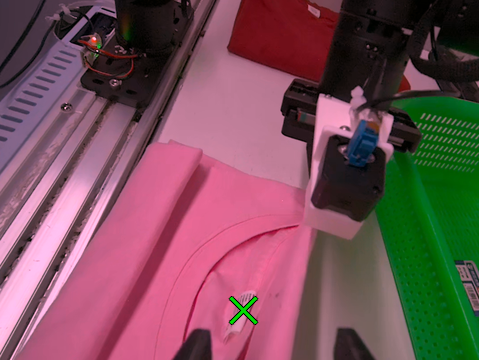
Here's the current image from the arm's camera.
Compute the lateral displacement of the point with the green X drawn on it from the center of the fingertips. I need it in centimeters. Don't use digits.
two centimetres left

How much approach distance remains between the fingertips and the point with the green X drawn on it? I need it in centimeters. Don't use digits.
ten centimetres

